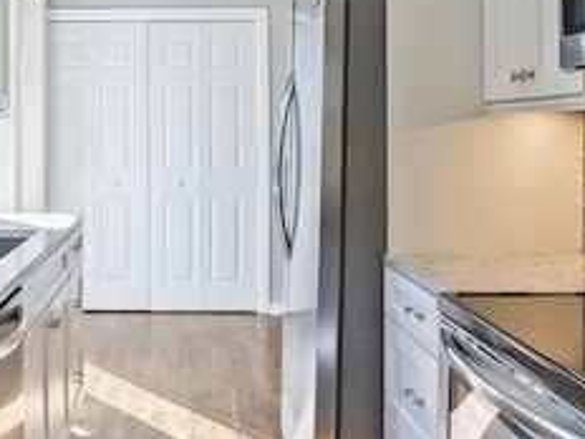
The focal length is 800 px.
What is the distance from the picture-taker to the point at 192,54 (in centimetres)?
535

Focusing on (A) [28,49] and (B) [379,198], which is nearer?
(B) [379,198]

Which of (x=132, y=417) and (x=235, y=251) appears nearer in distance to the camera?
(x=132, y=417)

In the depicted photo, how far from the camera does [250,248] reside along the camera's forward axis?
18.2ft

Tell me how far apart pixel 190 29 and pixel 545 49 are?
356cm

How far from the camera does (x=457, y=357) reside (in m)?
1.82

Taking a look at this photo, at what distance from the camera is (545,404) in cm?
141

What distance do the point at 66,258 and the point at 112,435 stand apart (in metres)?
0.90

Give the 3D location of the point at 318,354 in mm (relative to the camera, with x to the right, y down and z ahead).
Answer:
(68, 420, 2645)

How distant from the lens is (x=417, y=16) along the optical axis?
2477 mm

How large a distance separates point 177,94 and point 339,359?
10.5 feet

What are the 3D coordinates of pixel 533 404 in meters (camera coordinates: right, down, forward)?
(0.39, 0.30, 1.45)

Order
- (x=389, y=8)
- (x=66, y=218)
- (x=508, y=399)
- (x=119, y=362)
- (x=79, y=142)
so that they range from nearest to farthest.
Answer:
(x=508, y=399) → (x=389, y=8) → (x=66, y=218) → (x=119, y=362) → (x=79, y=142)

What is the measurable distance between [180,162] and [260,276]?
95cm

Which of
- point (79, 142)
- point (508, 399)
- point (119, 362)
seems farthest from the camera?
point (79, 142)

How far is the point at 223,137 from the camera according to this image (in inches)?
214

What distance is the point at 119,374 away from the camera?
13.5ft

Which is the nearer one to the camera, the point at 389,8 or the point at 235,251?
the point at 389,8

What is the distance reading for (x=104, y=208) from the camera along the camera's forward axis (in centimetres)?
537

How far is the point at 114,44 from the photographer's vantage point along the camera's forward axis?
17.2 feet

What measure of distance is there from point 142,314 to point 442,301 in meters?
3.78

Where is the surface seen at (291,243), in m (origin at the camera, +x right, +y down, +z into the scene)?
(-0.02, 0.08, 2.85)

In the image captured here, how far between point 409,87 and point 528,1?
0.43m
